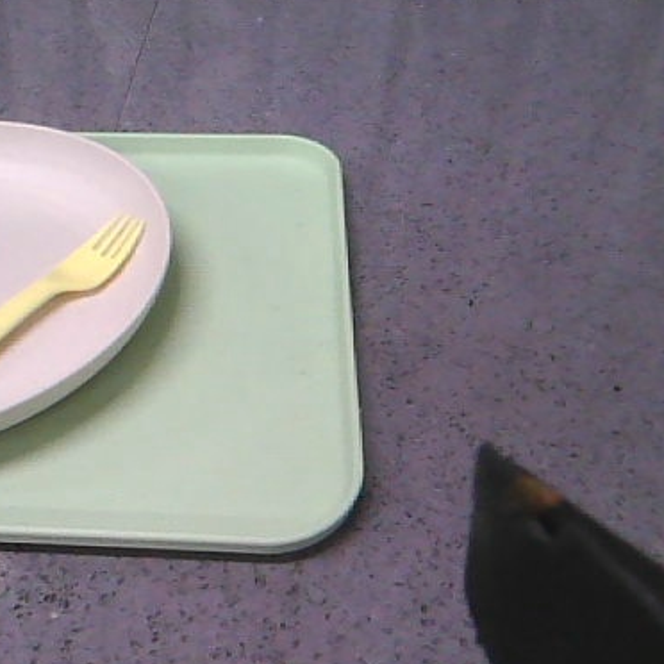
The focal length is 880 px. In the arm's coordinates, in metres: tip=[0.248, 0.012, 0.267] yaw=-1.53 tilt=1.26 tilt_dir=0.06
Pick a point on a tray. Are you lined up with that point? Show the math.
Tray: pixel (245, 407)
Where the gripper would land, going straight down: below the image
Offset right in the image ≈ 0.002 m
Offset up in the image ≈ 0.175 m
Image right, in the arm's axes = (cos(yaw), sin(yaw)) = (cos(-1.53), sin(-1.53)) = (0.041, -0.999)
Image up, in the arm's axes = (-sin(yaw), cos(yaw)) = (0.999, 0.041)
Move = offset right × image right + offset up × image up = 0.002 × (0.041, -0.999) + 0.175 × (0.999, 0.041) = (0.175, 0.005) m
New position = tip + move = (0.248, 0.012) + (0.175, 0.005) = (0.423, 0.017) m
Length of the move = √(0.175² + 0.005²) = 0.175 m
Lined up (within 0.02 m)? 0.175 ≥ 0.02, so no
